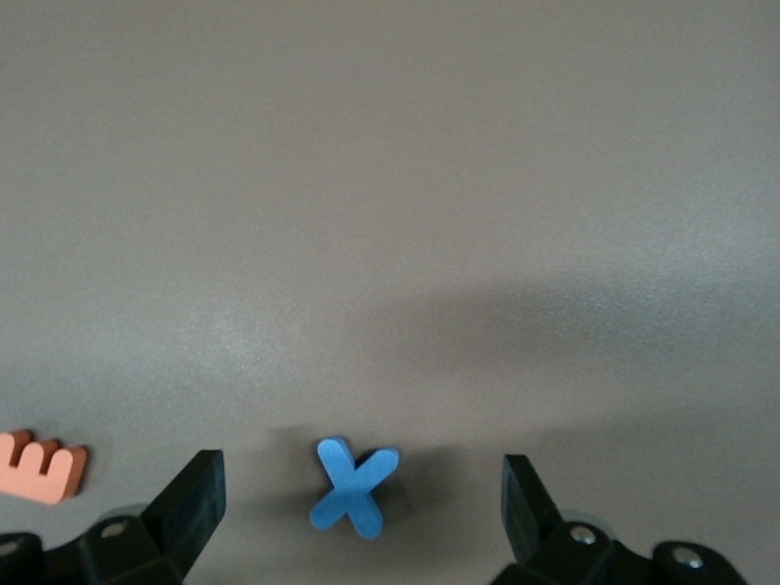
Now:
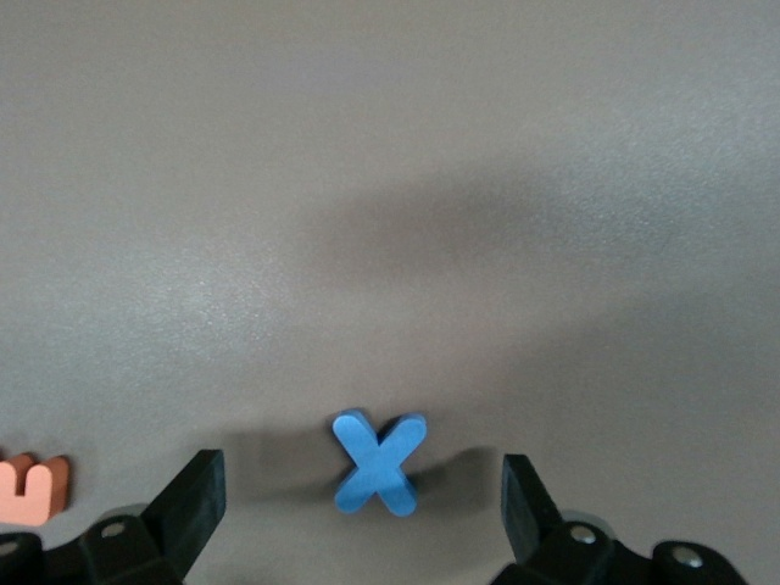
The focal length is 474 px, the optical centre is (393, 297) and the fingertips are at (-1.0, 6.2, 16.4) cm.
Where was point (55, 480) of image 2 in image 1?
[74, 467]
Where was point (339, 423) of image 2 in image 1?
[323, 446]
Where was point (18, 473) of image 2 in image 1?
[45, 454]
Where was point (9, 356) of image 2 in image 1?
[58, 354]
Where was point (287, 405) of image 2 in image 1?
[280, 425]
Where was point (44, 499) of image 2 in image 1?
[61, 481]
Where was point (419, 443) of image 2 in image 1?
[390, 473]
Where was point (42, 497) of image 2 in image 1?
[60, 479]
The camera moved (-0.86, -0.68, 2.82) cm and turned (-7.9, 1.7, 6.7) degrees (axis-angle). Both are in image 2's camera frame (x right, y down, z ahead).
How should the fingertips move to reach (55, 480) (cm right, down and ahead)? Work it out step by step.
In image 1: (74, 467)
Lens distortion: small
Corrected for the turn = (74, 467) rotated by (7.9, -1.7, -6.7) degrees = (86, 434)
Disparity in y = 434 - 480 = -46 px
Pixels from centre = 434 - 297 = 137 px
Depth = (focal length * move down - pixels from centre * move ahead) / disparity = (474 * (-0.68) - 137 * 2.82) / (-46) = (-322.32 - 386.34) / (-46) = -708.66 / (-46) = 15.4 cm
Right of the camera = (x - centre x) * depth / focal length = (55 - 393) * 15.4 / 474 = -11.0 cm
Down from the camera = (y - centre y) * depth / focal length = (480 - 297) * 15.4 / 474 = 5.9 cm
Offset = (right, down, depth) - fingertips = (-11.0, 5.9, 15.4) - (-1.0, 6.2, 16.4) = (-10.0, -0.3, -1.0) cm
Between the fingers? no
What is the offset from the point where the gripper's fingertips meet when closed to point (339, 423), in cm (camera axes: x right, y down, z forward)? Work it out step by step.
In image 1: (323, 446)
Lens distortion: small
Corrected for the turn = (323, 446) rotated by (7.9, -1.7, -6.7) degrees = (325, 385)
Disparity in y = 385 - 423 = -38 px
Pixels from centre = 385 - 297 = 88 px
Depth = (focal length * move down - pixels from centre * move ahead) / disparity = (474 * (-0.68) - 88 * 2.82) / (-38) = (-322.32 - 248.16) / (-38) = -570.48 / (-38) = 15.0 cm
Right of the camera = (x - centre x) * depth / focal length = (339 - 393) * 15.0 / 474 = -1.7 cm
Down from the camera = (y - centre y) * depth / focal length = (423 - 297) * 15.0 / 474 = 4.0 cm
Offset = (right, down, depth) - fingertips = (-1.7, 4.0, 15.0) - (-1.0, 6.2, 16.4) = (-0.7, -2.2, -1.4) cm
Between the fingers? no
